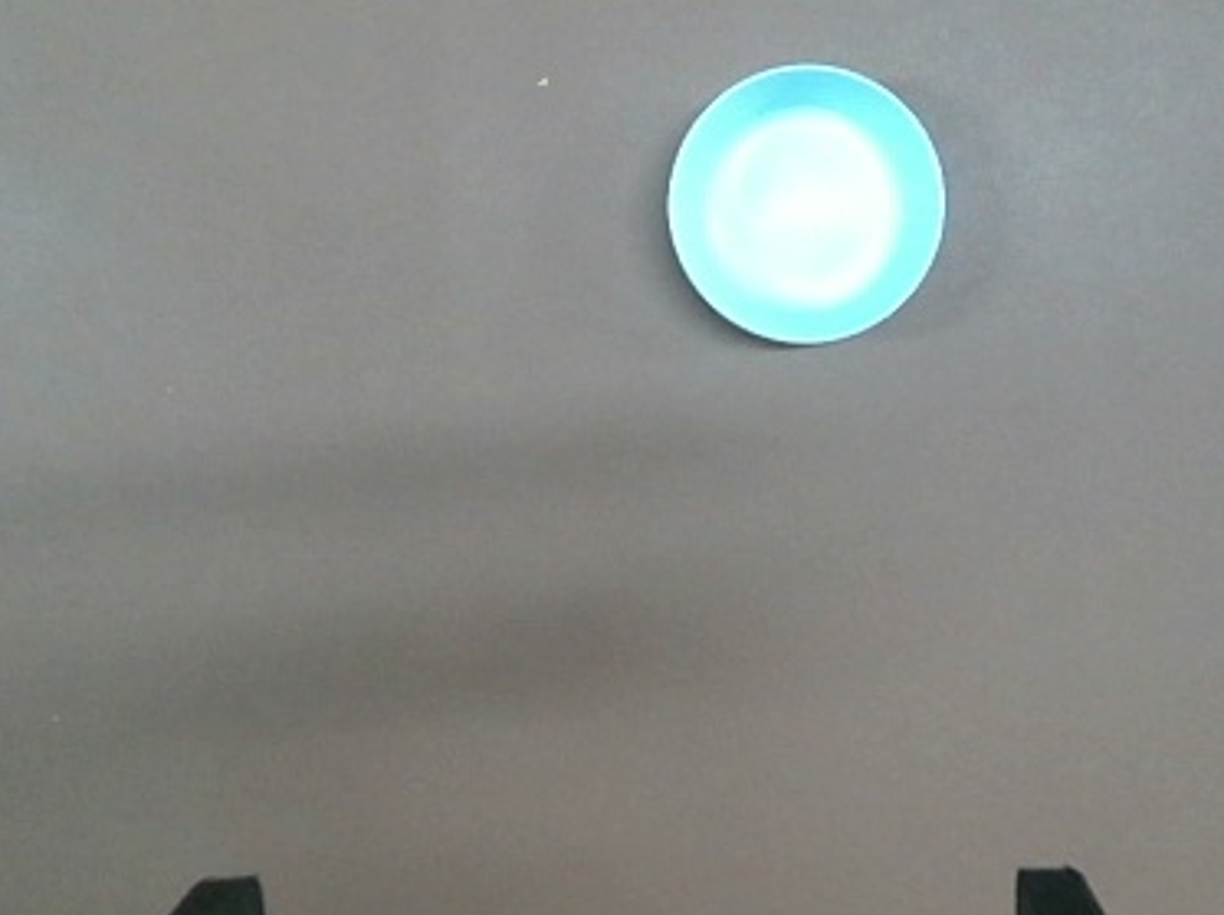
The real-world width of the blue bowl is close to 12.6 centimeters.
